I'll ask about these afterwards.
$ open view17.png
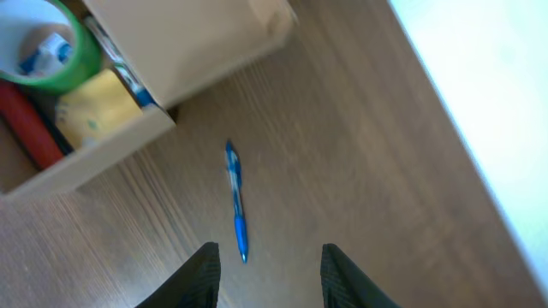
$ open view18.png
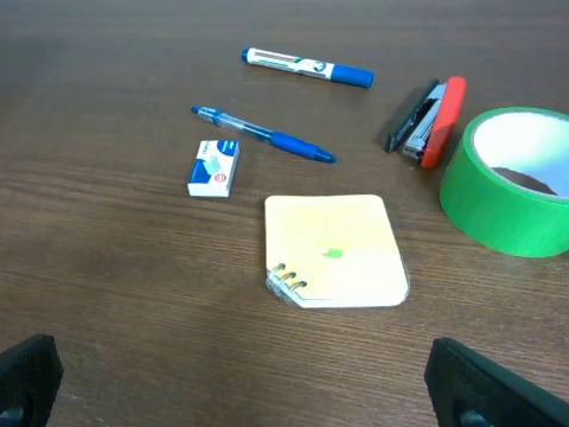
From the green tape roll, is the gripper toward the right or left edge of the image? left
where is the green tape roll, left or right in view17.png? left
